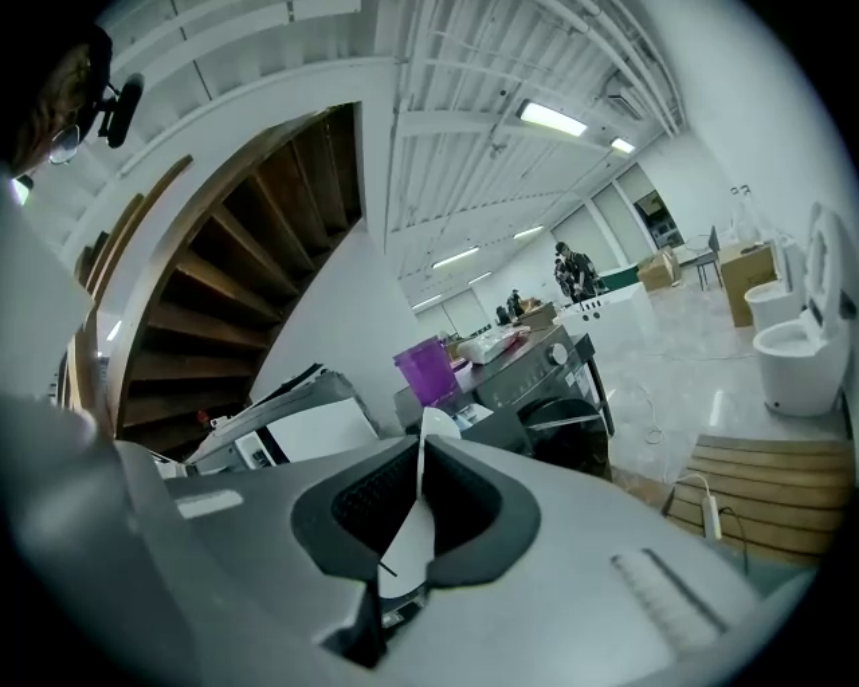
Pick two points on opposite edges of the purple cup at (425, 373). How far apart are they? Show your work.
True size ≈ 14.2 cm
Opposite edges: (408, 384), (449, 361)
Size in pixels = √((449 - 408)² + (384 - 361)²) = 47 px
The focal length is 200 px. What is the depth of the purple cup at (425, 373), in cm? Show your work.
Depth = focal length × true size / size in pixels = 200 × 14.2 / 47 = 60.4 cm
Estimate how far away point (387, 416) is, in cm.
180.8
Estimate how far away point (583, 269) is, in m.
2.92
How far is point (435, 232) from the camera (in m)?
3.15
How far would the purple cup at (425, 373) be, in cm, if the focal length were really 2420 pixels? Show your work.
Depth = focal length × true size / size in pixels = 2420 × 14.2 / 47 = 731.1 cm
